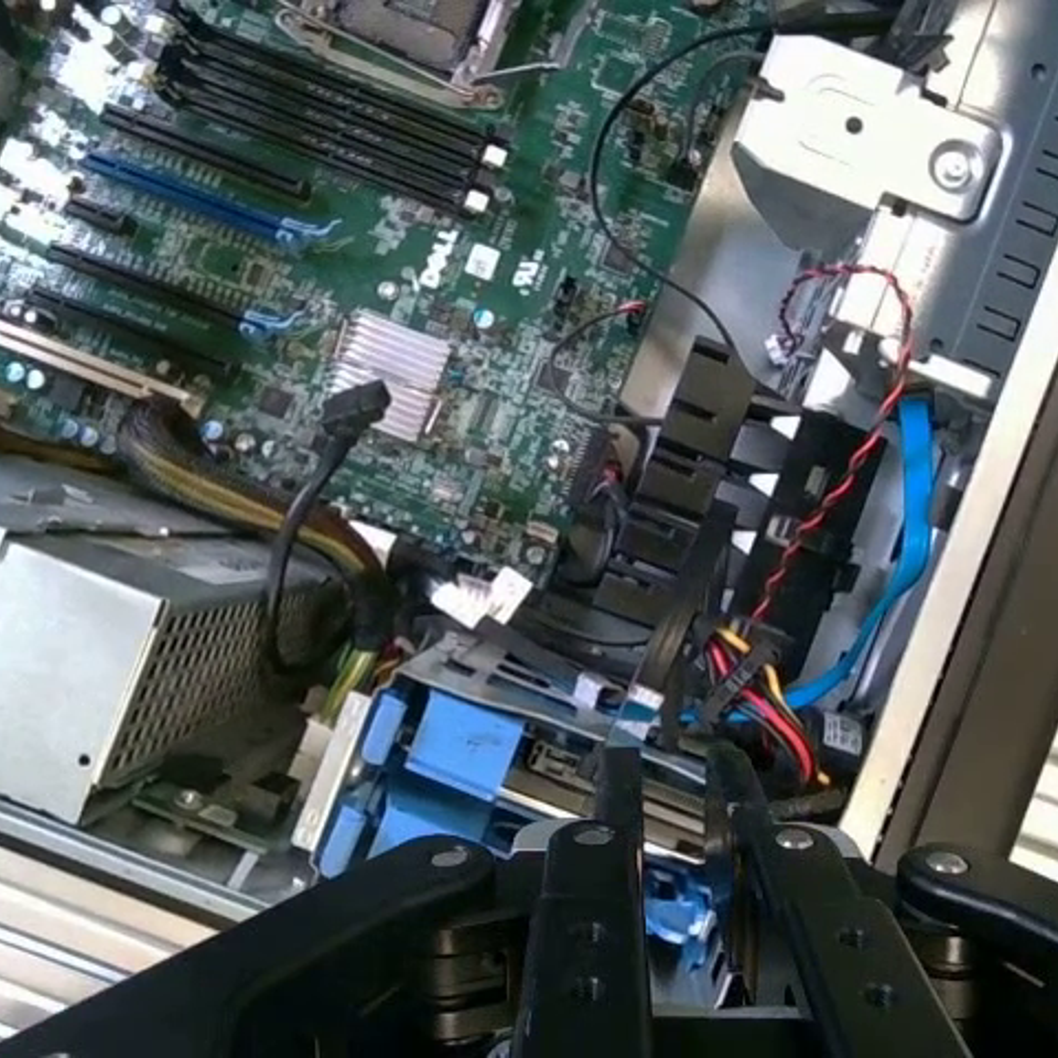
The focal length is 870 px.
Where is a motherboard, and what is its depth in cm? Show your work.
Position in the image: (230, 225)
Opposite edges: (18, 106), (652, 296)
Size in pixels = √((652 − 18)² + (296 − 106)²) = 662 px
Actual size ≈ 28.6 cm
Distance from the camera = focal length × actual size ÷ size in pixels = 870 × 28.6 ÷ 662 = 37.6 cm
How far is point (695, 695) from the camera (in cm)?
20.5
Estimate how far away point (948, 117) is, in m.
0.29
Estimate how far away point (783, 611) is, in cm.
28.5
